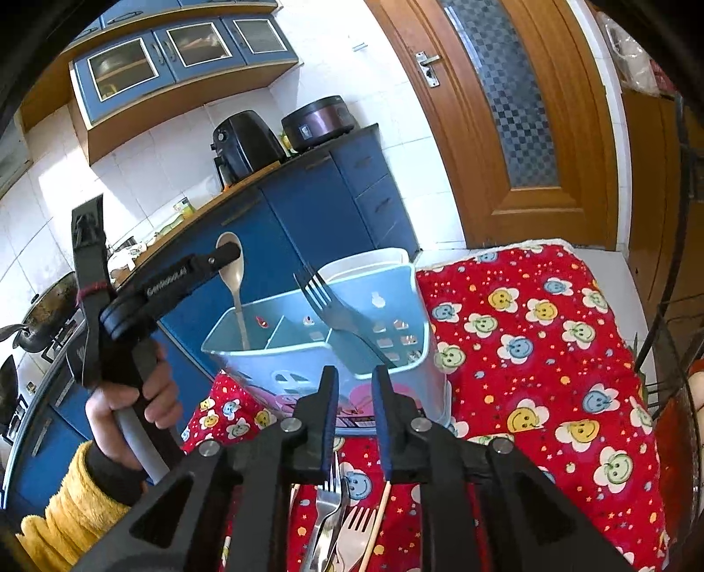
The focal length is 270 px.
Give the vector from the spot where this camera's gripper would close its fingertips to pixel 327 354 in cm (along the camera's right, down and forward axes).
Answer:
(-1.6, -0.8, 2.8)

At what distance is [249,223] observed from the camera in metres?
0.711

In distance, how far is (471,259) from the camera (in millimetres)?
351

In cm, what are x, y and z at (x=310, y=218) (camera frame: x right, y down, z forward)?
(-14.7, -30.4, 89.4)

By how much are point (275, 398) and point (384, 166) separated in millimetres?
1303

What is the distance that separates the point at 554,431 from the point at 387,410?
167mm

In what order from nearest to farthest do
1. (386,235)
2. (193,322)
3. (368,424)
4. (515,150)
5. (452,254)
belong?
(368,424)
(193,322)
(515,150)
(386,235)
(452,254)

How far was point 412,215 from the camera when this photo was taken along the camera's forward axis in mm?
1432

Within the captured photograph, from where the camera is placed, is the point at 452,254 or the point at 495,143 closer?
the point at 495,143

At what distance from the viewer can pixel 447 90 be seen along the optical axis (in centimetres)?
82.4

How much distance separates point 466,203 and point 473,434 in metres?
1.252

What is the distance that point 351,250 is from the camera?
1.072 meters

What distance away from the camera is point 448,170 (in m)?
1.112

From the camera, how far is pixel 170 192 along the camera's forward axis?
895mm

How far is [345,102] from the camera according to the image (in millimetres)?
1098

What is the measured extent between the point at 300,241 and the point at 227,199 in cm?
29.3

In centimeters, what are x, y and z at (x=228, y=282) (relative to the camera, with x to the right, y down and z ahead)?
(-11.9, -2.2, 23.9)

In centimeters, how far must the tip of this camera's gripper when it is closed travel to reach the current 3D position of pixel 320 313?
7.5

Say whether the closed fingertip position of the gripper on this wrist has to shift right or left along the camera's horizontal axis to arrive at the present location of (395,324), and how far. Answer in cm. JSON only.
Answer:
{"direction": "right", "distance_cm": 3.3}

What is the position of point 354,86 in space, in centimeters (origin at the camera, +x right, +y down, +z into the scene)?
(0.8, -108.5, 100.6)

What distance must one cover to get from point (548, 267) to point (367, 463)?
0.313m

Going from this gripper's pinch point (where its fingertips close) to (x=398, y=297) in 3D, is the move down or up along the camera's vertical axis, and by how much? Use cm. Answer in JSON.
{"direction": "up", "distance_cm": 4.3}

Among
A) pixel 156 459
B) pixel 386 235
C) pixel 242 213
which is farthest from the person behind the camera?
pixel 386 235

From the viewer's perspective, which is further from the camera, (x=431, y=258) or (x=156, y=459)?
(x=431, y=258)

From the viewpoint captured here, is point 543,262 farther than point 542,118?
No

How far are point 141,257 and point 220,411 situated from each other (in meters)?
0.397

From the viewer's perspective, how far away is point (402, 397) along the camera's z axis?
0.314ft
